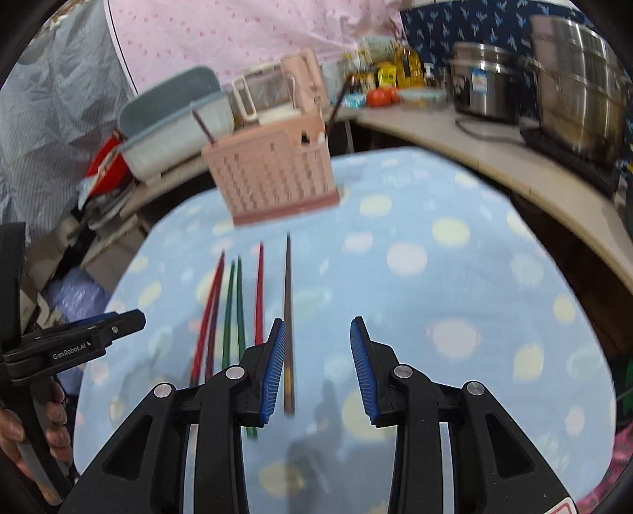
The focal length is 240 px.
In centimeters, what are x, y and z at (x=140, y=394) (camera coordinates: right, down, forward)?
(-20.9, 15.0, 20.2)

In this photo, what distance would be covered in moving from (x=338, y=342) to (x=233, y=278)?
0.168 meters

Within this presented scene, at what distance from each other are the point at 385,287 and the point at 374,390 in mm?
181

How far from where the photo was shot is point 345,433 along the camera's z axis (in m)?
0.154

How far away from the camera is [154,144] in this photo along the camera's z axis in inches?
21.87

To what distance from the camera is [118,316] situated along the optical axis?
14.6cm

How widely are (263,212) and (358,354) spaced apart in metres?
0.323

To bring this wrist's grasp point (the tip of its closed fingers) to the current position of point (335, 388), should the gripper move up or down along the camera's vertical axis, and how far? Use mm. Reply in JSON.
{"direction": "down", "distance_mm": 63}

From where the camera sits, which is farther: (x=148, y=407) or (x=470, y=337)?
(x=470, y=337)

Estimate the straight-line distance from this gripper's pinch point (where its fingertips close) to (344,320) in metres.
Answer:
0.104

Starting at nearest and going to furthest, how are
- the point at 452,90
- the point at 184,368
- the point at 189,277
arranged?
the point at 184,368
the point at 189,277
the point at 452,90

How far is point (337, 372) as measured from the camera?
0.193 meters

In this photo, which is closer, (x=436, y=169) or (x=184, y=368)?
(x=184, y=368)

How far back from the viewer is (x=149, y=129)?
511 millimetres

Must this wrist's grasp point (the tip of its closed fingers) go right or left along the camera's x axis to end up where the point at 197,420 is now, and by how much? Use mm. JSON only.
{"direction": "left", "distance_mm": 42}

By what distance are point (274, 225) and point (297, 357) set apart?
225 mm

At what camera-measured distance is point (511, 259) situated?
22.6 centimetres

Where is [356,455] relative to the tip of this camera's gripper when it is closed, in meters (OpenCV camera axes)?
(0.027, 0.102, 0.010)

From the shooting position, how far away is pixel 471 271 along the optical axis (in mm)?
232

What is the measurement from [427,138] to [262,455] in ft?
1.988

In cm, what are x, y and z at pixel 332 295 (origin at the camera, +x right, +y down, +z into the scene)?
(1.5, 3.0, 25.5)

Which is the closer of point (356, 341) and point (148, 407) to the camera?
point (148, 407)

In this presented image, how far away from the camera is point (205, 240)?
395 mm

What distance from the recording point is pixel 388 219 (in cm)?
32.4

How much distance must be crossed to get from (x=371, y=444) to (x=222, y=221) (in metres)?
0.419

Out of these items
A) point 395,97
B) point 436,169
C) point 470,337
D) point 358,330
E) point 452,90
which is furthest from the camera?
point 395,97

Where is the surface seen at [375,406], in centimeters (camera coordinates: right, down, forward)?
(1.8, 4.4, 6.7)
